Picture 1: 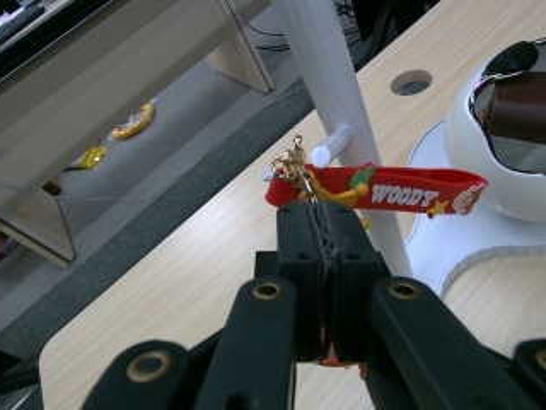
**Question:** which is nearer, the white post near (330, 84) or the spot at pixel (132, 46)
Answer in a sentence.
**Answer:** Measured from the camera, the closer of the white post near (330, 84) and the spot at pixel (132, 46) is the white post near (330, 84).

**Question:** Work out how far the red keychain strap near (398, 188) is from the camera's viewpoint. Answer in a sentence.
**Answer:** The red keychain strap near (398, 188) has a depth from the camera of 6.1 inches.

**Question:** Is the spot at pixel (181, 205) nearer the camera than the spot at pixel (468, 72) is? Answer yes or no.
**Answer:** no

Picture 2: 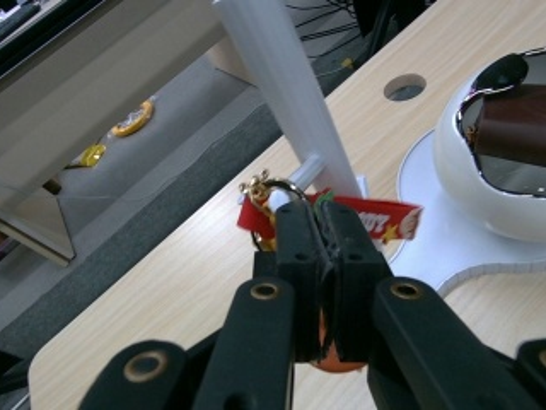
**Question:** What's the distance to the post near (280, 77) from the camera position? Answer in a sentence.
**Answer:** From the look of it, the post near (280, 77) is 4.7 inches from the camera.

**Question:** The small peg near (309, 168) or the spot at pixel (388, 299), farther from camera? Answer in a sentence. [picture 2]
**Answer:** Of the small peg near (309, 168) and the spot at pixel (388, 299), the one with the larger depth is the small peg near (309, 168).

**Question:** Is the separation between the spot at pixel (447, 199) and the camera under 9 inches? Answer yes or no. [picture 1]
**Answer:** yes

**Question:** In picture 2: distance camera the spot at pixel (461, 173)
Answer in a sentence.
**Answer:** From where the picture was taken, the spot at pixel (461, 173) is about 9.1 inches away.

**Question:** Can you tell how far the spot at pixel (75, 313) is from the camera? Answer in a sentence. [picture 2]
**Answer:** The spot at pixel (75, 313) has a depth from the camera of 57.3 inches.

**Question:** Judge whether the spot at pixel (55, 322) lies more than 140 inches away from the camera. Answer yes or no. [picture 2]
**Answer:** no

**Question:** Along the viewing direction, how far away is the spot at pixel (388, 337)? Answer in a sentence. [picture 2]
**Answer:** The depth at the spot at pixel (388, 337) is 2.6 inches.

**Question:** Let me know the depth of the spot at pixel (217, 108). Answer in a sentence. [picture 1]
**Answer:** The range from the camera to the spot at pixel (217, 108) is 79.2 inches.

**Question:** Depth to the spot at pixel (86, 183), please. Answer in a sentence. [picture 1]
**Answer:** Measured from the camera, the spot at pixel (86, 183) is 82.0 inches away.

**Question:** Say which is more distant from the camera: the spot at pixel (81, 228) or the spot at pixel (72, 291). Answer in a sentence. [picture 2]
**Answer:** Of the spot at pixel (81, 228) and the spot at pixel (72, 291), the one farther from the camera is the spot at pixel (81, 228).

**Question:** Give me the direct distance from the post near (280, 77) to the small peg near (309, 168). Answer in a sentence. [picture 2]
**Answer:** Going straight from the post near (280, 77) to the small peg near (309, 168) covers 1.5 inches.

